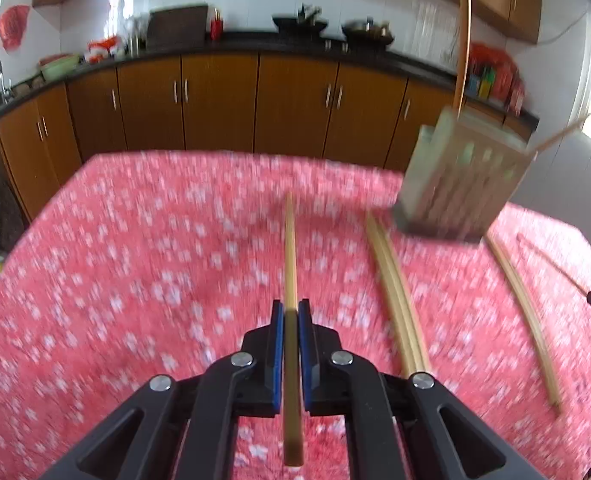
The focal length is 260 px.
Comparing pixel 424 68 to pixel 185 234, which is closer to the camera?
pixel 185 234

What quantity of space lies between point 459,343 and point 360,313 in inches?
3.74

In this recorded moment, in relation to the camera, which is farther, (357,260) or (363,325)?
(357,260)

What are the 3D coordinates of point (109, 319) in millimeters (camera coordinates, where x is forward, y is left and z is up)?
(155, 140, -59)

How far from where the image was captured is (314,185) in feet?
1.042

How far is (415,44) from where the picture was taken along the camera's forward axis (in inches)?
52.74

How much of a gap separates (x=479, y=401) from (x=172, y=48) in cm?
165.1

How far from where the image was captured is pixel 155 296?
17.9 centimetres

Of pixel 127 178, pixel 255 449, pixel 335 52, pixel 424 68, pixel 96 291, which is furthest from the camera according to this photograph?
pixel 424 68

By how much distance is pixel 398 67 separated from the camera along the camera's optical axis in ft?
3.411

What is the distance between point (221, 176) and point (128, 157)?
0.168 metres

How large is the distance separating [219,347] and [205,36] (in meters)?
1.824

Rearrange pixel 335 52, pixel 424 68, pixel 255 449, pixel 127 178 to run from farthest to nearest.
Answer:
pixel 424 68 → pixel 335 52 → pixel 127 178 → pixel 255 449

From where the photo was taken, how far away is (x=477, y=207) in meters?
0.240

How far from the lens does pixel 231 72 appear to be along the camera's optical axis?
1.030m

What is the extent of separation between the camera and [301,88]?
3.660 feet

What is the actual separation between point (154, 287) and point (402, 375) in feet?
0.651

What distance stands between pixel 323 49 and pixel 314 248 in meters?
1.254

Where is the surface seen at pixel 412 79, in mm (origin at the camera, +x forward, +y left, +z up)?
(1078, -605, 830)

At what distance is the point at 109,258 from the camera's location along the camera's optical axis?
0.195m

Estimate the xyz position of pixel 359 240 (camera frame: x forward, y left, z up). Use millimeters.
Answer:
(257, -64, 0)

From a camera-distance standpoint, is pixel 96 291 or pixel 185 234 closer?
pixel 96 291

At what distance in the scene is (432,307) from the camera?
0.205 metres
